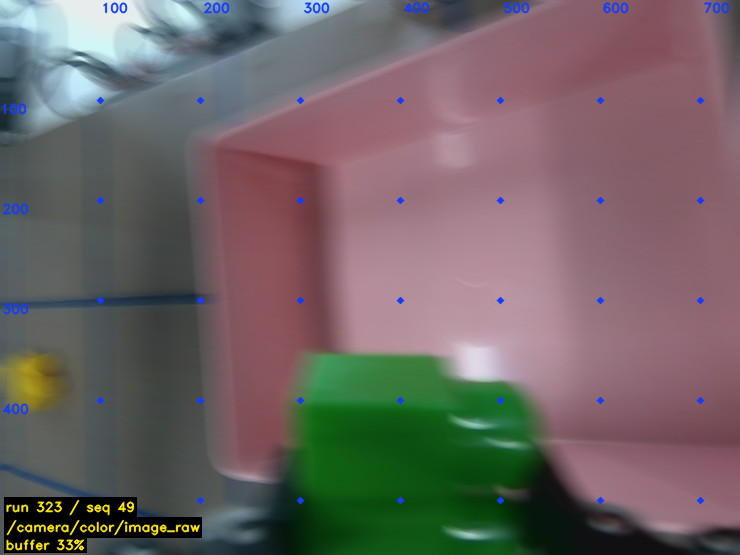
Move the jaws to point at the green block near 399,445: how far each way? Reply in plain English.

The offset is 0.2 in to the left and 0.9 in up.

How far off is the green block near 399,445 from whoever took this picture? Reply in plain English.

That's 5.0 in.

